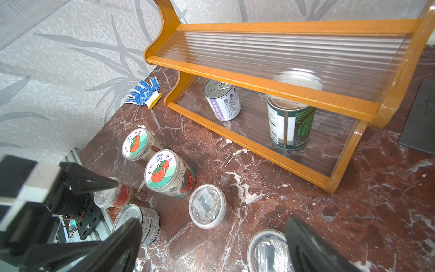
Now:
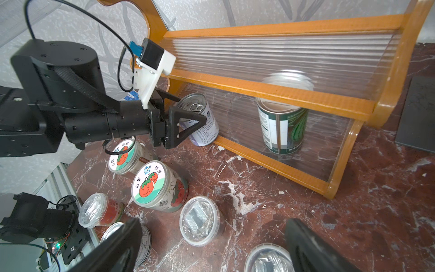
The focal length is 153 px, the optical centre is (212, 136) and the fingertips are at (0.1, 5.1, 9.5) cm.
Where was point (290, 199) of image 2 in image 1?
[293, 192]
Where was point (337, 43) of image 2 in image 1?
[348, 45]
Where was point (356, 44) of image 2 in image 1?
[368, 46]
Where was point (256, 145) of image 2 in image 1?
[263, 140]
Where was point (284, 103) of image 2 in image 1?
[293, 101]
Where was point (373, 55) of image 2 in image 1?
[383, 58]
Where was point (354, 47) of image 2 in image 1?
[365, 50]
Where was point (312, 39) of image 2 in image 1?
[323, 39]
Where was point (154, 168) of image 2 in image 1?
[166, 157]
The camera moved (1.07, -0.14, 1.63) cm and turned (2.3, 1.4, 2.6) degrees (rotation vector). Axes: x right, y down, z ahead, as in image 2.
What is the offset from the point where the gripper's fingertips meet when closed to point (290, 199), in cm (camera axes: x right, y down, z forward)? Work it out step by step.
Same point in image 1: (293, 192)
Lens distortion: small
Without the rotation = (293, 192) rotated by (-2.3, -1.4, -2.6) degrees = (292, 195)
Disparity in y = 195 - 199 = -4 px, too small to triangulate
Depth ≈ 27.0 cm
Right of the camera ≈ 13.8 cm
Down from the camera ≈ 10.3 cm
From the fingertips = (right, down, depth) - fingertips = (13.8, 10.3, 27.0) - (0.1, 5.1, 9.5) = (13.7, 5.2, 17.5) cm
Between the fingers? no
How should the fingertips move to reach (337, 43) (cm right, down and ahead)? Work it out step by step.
Same point in image 1: (348, 45)
Lens distortion: small
Without the rotation = (348, 45) rotated by (-2.3, -1.4, -2.6) degrees = (335, 49)
Disparity in y = 49 - 43 = 6 px, too small to triangulate
Depth ≈ 20.4 cm
Right of the camera ≈ 16.6 cm
Down from the camera ≈ -11.6 cm
From the fingertips = (right, down, depth) - fingertips = (16.6, -11.6, 20.4) - (0.1, 5.1, 9.5) = (16.5, -16.7, 10.9) cm
Between the fingers? no
